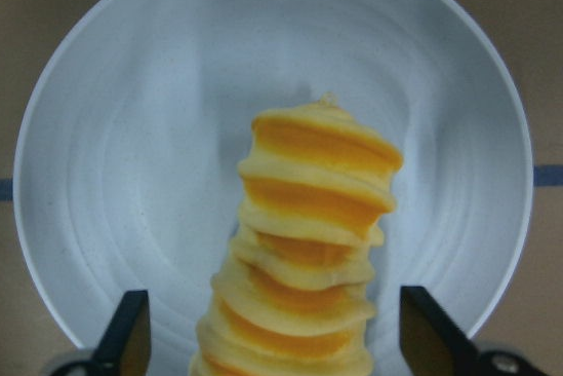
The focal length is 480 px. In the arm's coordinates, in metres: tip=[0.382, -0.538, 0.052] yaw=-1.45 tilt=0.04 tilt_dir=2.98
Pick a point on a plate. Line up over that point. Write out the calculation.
Plate: at (240, 27)
Where the gripper would land: (271, 300)
Offset right in the picture ≈ -0.009 m
Offset up in the picture ≈ 0.095 m
Picture right, in the arm's axes = (cos(yaw), sin(yaw)) = (cos(-1.45), sin(-1.45)) = (0.121, -0.993)
Picture up, in the arm's axes = (-sin(yaw), cos(yaw)) = (0.993, 0.121)
Move = offset right · picture right + offset up · picture up = -0.009 · (0.121, -0.993) + 0.095 · (0.993, 0.121) = (0.093, 0.020) m
Target = tip + move = (0.382, -0.538) + (0.093, 0.020) = (0.475, -0.518) m
Length of the move = √(0.093² + 0.020²) = 0.095 m
Lined up before the move (within 0.02 m)? 0.095 ≥ 0.02, so no
